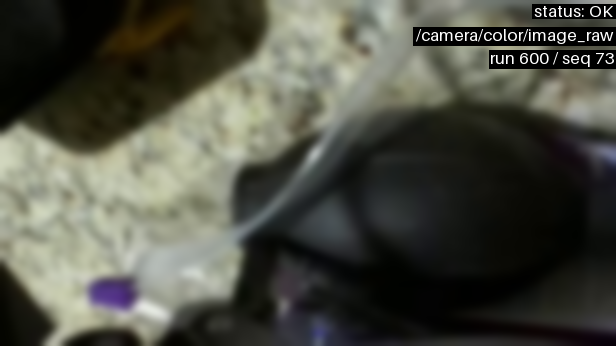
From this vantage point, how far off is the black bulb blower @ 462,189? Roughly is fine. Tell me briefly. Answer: Close to 15 cm.
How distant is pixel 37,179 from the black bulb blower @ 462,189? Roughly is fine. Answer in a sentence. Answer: That's roughly 22 cm.
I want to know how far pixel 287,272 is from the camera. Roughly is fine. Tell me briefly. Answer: Maybe 17 cm.
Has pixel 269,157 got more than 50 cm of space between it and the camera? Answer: no
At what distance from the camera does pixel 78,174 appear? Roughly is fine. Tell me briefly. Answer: Around 28 cm.
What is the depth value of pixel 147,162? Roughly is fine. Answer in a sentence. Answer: I'd say 26 cm.
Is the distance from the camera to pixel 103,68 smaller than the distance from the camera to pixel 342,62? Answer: no
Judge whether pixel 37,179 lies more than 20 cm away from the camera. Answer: yes
